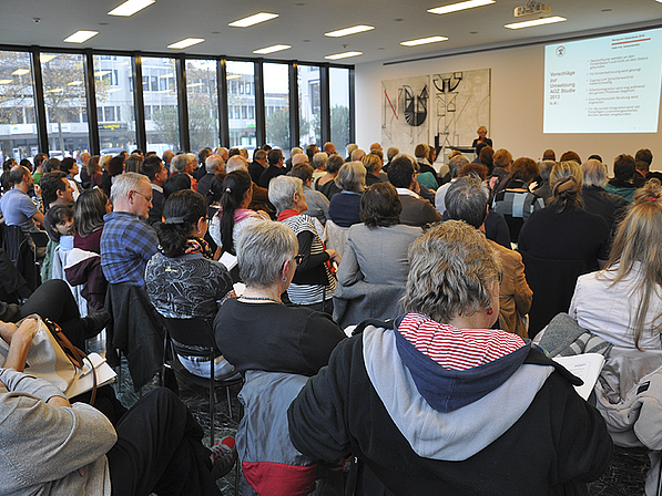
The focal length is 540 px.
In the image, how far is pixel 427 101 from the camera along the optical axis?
44.5 feet

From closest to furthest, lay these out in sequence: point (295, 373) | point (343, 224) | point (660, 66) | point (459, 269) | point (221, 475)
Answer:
point (459, 269) → point (295, 373) → point (221, 475) → point (343, 224) → point (660, 66)

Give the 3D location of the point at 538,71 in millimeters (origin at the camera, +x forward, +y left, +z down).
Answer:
(11484, -4404, -3759)

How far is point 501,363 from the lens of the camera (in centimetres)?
118

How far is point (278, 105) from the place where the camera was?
13.7 m

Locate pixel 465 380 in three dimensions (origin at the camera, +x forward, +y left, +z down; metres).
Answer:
(1.17, -0.29, 0.29)

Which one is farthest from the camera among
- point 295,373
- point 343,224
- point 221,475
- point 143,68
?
point 143,68

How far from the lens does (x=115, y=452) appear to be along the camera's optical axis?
6.02ft

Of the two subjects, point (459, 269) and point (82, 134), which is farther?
point (82, 134)

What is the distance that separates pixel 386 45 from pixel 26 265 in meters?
8.88

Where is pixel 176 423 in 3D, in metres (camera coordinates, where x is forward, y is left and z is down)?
(2.11, 0.61, 0.69)

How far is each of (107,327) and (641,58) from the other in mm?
10476

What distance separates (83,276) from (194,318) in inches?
53.5

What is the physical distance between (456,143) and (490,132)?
3.02ft

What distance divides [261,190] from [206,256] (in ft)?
8.19

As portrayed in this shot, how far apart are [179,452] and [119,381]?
1.80m

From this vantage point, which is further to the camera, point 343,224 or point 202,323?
point 343,224

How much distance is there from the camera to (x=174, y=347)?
2893 mm

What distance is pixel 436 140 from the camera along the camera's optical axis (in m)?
13.6

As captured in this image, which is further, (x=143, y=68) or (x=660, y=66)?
(x=143, y=68)

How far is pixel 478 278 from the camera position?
1.58 meters

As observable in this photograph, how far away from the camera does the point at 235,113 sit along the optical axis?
13.0 meters

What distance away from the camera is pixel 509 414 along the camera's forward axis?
1.18m
